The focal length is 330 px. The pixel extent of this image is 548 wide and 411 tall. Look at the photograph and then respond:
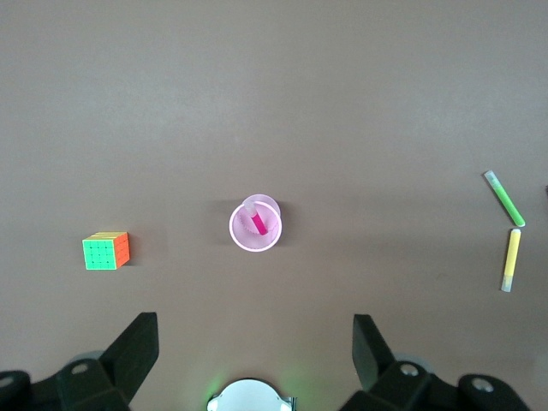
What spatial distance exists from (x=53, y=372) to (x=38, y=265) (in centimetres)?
25.3

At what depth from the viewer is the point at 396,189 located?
0.651m

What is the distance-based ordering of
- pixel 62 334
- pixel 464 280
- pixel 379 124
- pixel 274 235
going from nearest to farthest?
pixel 274 235 < pixel 379 124 < pixel 464 280 < pixel 62 334

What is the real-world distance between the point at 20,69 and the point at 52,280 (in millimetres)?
424

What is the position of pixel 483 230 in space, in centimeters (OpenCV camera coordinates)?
(41.5, 4.3, 66.1)

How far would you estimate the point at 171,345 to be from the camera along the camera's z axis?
725mm

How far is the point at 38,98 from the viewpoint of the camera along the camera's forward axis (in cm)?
63.4

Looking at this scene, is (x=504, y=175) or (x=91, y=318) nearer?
(x=504, y=175)

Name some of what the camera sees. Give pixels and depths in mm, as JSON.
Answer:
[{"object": "pink cup", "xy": [255, 226], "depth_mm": 647}]

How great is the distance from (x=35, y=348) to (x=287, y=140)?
28.24 inches

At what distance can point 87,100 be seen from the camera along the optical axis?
633 millimetres

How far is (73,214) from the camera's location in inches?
26.57

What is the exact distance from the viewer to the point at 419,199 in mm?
653

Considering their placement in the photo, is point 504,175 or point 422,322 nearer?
point 504,175

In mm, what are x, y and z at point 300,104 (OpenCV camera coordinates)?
(46, -197, 626)

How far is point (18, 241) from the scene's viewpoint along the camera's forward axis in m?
0.688

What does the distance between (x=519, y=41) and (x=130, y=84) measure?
0.719 metres

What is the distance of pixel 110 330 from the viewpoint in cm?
72.2
